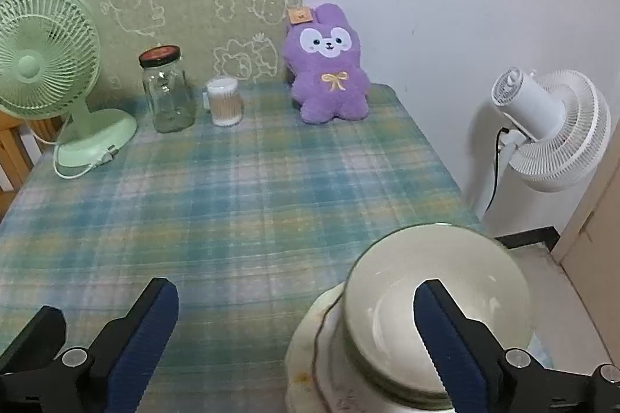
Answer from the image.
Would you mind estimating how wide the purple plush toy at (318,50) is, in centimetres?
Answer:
12.0 cm
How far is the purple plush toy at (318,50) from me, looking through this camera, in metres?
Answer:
0.577 m
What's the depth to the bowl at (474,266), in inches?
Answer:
8.7 in
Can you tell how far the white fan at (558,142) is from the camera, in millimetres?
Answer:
592 mm
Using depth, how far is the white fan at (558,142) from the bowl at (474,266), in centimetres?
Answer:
58.1 cm
